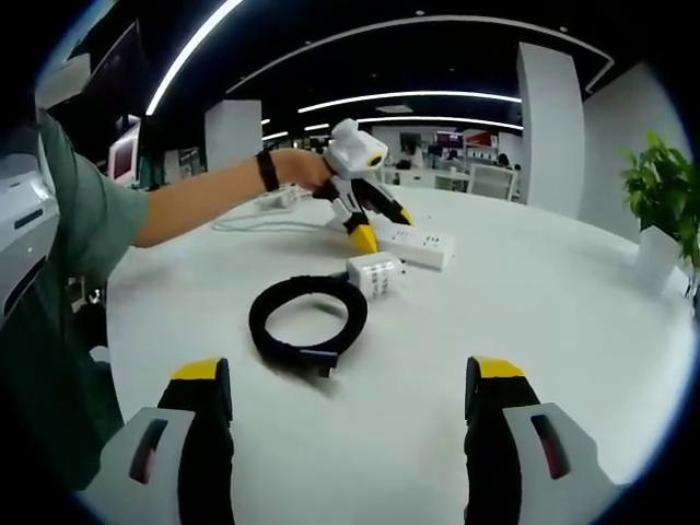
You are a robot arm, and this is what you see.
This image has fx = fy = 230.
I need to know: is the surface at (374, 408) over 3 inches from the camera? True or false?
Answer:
true
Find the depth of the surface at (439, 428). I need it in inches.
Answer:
Maybe 4 inches.
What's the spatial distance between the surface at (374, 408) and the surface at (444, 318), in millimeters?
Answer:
Looks like 113 millimeters.
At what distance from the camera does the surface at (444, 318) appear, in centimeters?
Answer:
Around 20 centimeters.
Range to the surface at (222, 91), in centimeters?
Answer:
307 centimeters.
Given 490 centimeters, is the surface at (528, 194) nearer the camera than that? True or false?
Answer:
true
